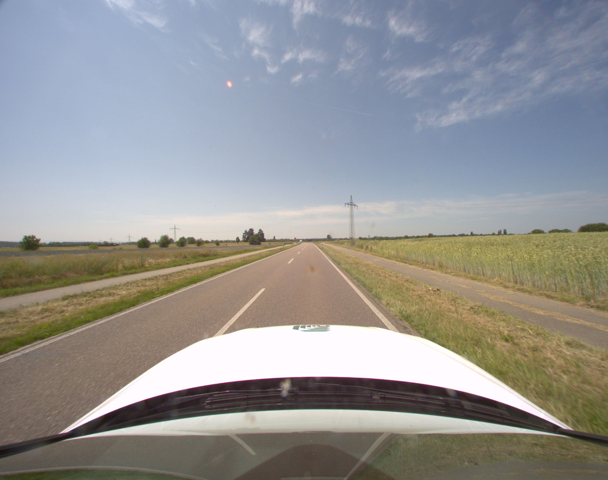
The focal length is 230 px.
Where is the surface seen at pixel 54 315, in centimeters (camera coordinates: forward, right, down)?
(589, -656, 196)

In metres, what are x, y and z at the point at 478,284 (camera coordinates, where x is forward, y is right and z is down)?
(8.84, 6.63, 1.78)

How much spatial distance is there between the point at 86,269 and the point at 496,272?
68.1 ft

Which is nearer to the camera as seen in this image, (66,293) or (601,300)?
(601,300)

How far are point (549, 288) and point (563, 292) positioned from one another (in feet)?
2.20

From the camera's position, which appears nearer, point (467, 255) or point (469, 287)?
point (469, 287)

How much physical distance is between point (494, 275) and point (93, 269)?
69.0 ft

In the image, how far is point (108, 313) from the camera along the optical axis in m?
5.18

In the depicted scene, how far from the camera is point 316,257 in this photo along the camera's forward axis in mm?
19692

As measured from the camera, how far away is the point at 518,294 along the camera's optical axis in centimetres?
733

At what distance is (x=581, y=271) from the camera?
283 inches

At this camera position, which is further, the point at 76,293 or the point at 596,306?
the point at 76,293

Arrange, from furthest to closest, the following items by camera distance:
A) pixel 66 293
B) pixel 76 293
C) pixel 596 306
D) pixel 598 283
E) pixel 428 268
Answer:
pixel 428 268
pixel 66 293
pixel 76 293
pixel 598 283
pixel 596 306

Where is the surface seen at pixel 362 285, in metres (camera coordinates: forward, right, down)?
(7.63, 1.81, 1.57)

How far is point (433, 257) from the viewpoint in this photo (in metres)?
15.4

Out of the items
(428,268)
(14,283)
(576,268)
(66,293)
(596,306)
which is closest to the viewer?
(596,306)

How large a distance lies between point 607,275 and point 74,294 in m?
16.6

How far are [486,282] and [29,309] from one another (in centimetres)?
1503

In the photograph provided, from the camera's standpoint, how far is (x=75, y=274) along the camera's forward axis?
39.1ft

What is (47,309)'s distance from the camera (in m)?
6.27

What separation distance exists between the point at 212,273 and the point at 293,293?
20.5ft

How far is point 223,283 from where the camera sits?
855 centimetres

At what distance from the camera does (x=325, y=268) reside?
1220 centimetres
